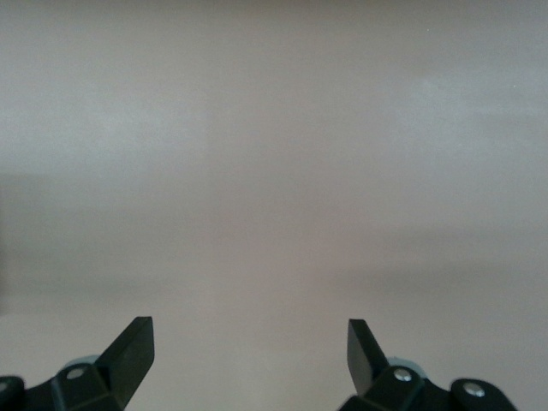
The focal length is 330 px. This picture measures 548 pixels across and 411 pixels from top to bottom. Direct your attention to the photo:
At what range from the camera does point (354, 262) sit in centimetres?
59.5

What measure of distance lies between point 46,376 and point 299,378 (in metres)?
0.479

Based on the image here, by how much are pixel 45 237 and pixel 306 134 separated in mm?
500

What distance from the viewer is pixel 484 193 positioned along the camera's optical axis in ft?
1.893

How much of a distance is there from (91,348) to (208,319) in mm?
230

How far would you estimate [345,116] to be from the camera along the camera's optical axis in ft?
1.842

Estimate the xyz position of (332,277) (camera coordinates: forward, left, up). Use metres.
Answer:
(0.599, -0.102, -0.128)

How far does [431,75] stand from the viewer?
0.551 m

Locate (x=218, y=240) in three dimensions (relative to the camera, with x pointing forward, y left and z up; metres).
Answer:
(0.590, 0.102, -0.059)

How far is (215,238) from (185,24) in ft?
1.193

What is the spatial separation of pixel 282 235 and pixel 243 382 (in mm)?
294

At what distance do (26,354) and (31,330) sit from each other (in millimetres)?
47

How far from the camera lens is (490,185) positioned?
57.5 centimetres

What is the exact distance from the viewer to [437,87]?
554 millimetres

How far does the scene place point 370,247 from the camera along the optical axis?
0.592 m

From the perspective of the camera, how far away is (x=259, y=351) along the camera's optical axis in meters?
0.618

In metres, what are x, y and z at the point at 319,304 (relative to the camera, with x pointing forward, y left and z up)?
(0.606, -0.080, -0.178)

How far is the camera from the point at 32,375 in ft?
2.041
